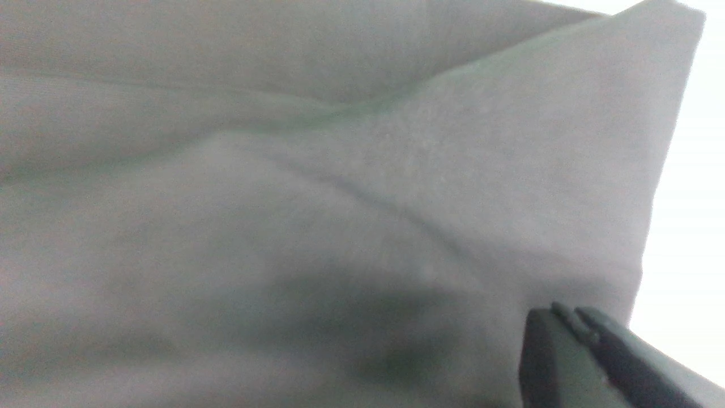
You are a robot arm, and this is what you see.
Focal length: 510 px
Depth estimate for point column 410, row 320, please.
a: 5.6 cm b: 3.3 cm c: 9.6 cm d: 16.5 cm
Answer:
d: 16.5 cm
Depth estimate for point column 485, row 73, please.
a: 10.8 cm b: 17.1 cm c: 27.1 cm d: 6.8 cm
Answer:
b: 17.1 cm
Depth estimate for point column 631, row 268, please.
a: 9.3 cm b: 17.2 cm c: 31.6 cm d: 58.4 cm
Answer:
b: 17.2 cm
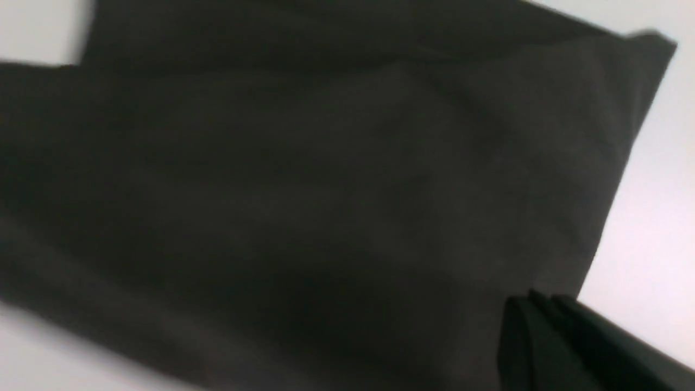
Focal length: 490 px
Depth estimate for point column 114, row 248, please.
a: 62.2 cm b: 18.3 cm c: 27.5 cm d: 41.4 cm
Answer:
c: 27.5 cm
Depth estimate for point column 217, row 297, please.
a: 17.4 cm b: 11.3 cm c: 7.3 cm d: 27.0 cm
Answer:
d: 27.0 cm
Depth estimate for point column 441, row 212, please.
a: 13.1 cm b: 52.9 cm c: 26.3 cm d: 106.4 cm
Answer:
c: 26.3 cm
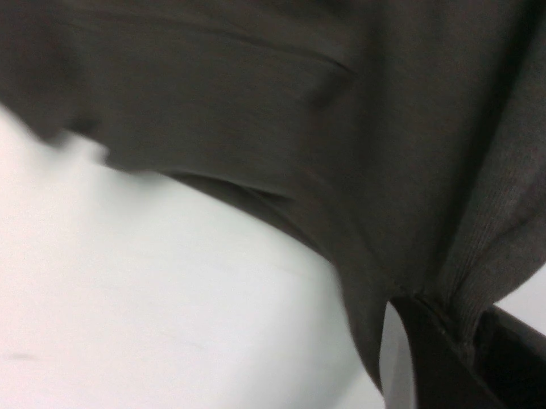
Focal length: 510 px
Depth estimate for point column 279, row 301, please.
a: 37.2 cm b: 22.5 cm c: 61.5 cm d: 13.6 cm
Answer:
b: 22.5 cm
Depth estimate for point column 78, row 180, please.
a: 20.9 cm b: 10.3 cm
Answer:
a: 20.9 cm
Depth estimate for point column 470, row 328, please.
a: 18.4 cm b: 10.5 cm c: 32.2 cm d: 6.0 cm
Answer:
b: 10.5 cm
